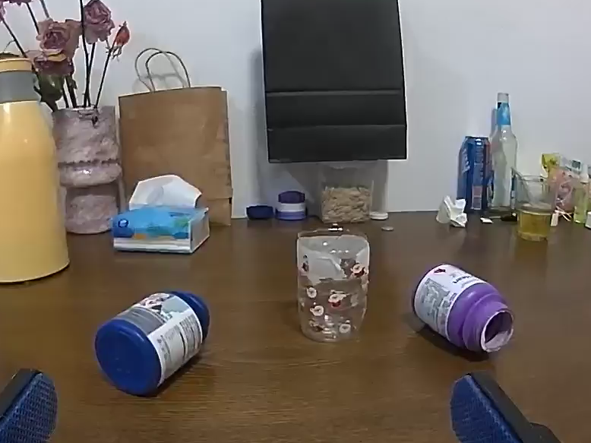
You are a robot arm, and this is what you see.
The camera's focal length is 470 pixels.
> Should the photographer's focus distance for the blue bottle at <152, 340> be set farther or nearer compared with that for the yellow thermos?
nearer
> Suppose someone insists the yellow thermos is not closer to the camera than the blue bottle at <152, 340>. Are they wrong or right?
right
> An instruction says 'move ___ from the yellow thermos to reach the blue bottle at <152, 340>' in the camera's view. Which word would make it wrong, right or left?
left
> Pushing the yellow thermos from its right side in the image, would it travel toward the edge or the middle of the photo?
the edge
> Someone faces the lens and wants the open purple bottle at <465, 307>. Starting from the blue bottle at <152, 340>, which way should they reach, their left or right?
left
